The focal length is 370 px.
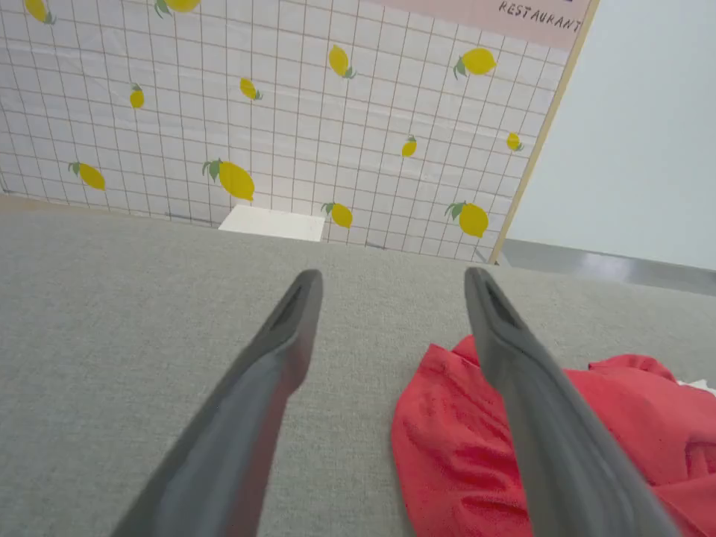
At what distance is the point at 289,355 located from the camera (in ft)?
0.265

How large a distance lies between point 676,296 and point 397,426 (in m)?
0.462

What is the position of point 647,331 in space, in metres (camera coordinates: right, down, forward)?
(0.300, 0.066, 0.354)

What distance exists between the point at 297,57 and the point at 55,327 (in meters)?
0.667

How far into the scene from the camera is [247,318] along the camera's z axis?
11.19 inches

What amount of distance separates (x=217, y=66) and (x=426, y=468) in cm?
81.7

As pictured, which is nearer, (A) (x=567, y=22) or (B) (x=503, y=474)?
(B) (x=503, y=474)

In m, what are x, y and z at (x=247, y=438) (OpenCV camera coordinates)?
(-0.019, 0.029, 0.063)

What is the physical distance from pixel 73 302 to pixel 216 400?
0.279 meters

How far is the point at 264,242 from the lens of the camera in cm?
39.7

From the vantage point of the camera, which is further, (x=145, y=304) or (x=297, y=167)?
(x=297, y=167)

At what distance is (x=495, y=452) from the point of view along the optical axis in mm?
171

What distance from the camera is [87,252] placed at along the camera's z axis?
0.335 meters

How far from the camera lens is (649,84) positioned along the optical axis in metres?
0.870

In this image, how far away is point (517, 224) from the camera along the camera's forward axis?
3.642 feet

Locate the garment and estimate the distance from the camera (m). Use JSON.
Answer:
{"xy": [455, 448], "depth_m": 0.178}

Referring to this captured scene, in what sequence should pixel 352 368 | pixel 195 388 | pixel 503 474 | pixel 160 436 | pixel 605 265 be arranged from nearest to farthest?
1. pixel 503 474
2. pixel 160 436
3. pixel 195 388
4. pixel 352 368
5. pixel 605 265

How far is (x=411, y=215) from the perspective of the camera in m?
0.913
